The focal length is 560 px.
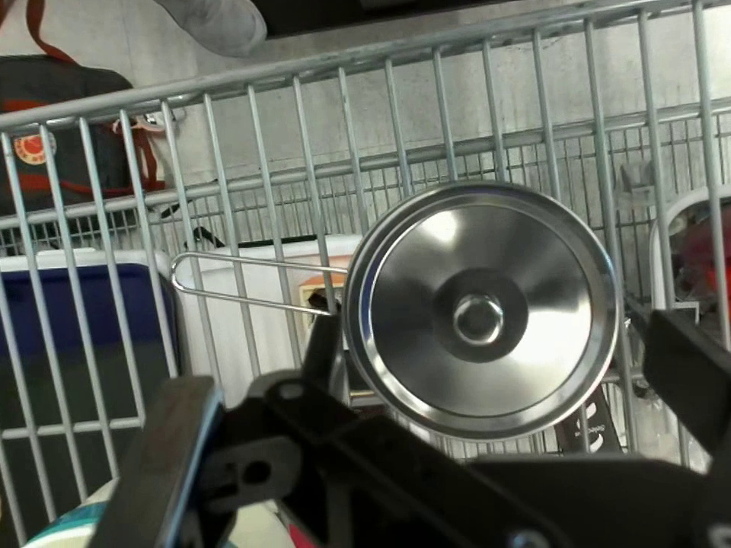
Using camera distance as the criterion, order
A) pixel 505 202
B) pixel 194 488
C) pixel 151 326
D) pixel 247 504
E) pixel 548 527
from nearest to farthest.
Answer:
pixel 548 527 < pixel 194 488 < pixel 247 504 < pixel 505 202 < pixel 151 326

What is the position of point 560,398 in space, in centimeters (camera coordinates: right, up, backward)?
(8.0, -5.1, -22.5)

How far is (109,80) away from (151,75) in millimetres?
68

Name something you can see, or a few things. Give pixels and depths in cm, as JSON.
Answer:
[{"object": "small knob", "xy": [478, 320], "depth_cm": 22.2}, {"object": "lid", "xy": [428, 358], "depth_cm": 22.8}]

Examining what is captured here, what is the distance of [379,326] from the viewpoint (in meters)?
0.228

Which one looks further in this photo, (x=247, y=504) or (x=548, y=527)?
(x=247, y=504)

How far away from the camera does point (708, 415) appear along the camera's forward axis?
12.8 cm

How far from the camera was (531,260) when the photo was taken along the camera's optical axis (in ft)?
0.710

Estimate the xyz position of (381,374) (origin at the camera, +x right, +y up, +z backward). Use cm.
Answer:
(0.7, -4.1, -23.0)

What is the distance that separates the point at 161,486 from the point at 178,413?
0.020m

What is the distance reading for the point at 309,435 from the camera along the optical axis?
0.103 meters

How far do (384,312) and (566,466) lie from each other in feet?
0.450

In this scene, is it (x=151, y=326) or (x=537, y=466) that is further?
(x=151, y=326)

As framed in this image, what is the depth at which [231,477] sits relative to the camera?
110 mm

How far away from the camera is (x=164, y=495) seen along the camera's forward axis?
8.8 centimetres

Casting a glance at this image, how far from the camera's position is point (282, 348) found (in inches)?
27.79

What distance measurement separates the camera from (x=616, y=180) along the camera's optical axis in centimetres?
79.1

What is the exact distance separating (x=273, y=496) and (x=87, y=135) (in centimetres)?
21.0
